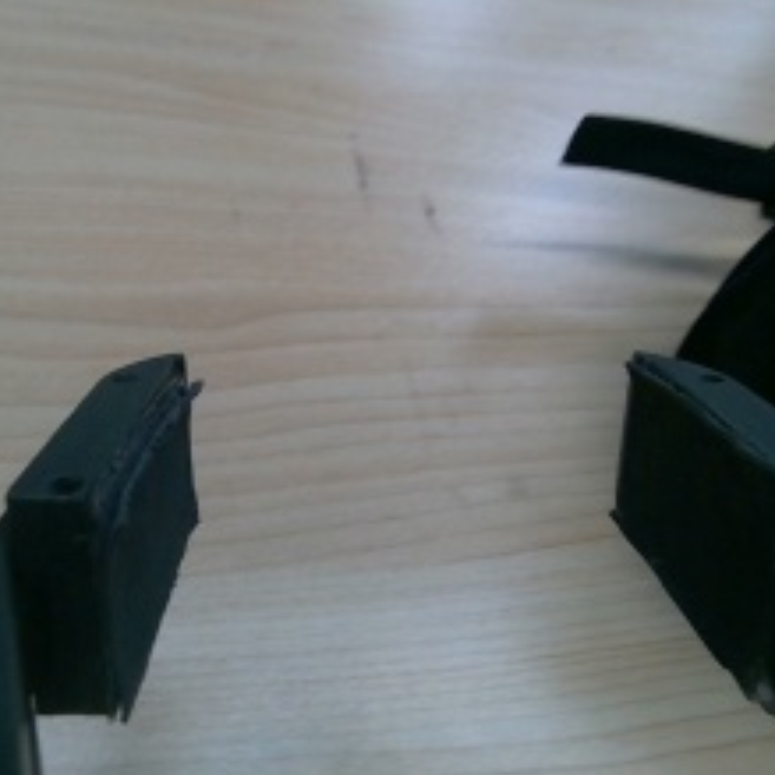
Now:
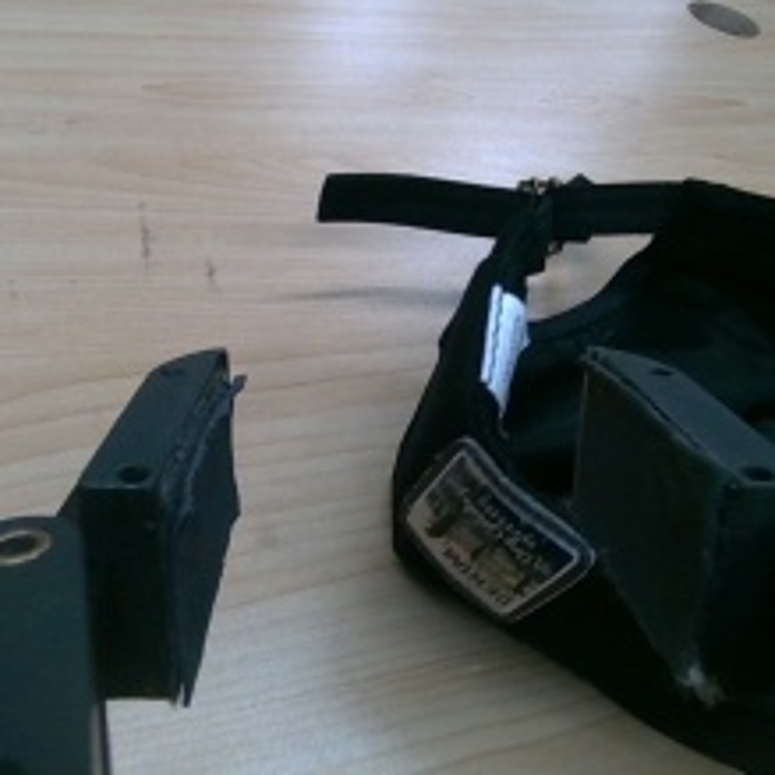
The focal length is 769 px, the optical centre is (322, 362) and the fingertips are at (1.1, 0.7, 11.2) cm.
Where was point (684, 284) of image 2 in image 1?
out of view
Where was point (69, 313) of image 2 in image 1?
[293, 238]
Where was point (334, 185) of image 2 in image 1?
[586, 128]
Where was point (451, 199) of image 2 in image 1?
[699, 154]
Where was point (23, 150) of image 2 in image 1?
[230, 69]
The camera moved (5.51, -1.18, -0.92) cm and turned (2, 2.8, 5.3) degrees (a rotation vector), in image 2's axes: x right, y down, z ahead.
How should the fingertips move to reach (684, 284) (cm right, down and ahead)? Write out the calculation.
In image 1: out of view, so can't triangulate
Depth ≈ 24.7 cm
Right of the camera = (x - centre x) · depth / focal length = (684 - 322) · 24.7 / 769 = 11.6 cm
Down from the camera = (y - centre y) · depth / focal length = (284 - 362) · 24.7 / 769 = -2.5 cm
From the fingertips = (right, down, depth) - fingertips = (11.6, -2.5, 24.7) - (1.1, 0.7, 11.2) = (10.5, -3.2, 13.5) cm
Would closing now pinch that exact spot? no
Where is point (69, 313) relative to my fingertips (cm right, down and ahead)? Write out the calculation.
In image 1: (293, 238)
Lens distortion: small
Corrected for the turn = (293, 238) rotated by (-2, -2.8, -5.3) degrees = (245, 270)
Parallax in x = 245 - 69 = 176 px
Pixels from centre = 245 - 322 = -77 px
Depth = (focal length · move right - pixels from centre · move ahead) / parallax = (769 · 5.51 - (-77) · (-0.92)) / 176 = (4237.19 - 70.84) / 176 = 4166.35 / 176 = 23.7 cm
Right of the camera = (x - centre x) · depth / focal length = (69 - 322) · 23.7 / 769 = -7.8 cm
Down from the camera = (y - centre y) · depth / focal length = (313 - 362) · 23.7 / 769 = -1.5 cm
From the fingertips = (right, down, depth) - fingertips = (-7.8, -1.5, 23.7) - (1.1, 0.7, 11.2) = (-8.9, -2.2, 12.5) cm
Would closing now pinch that exact spot? no
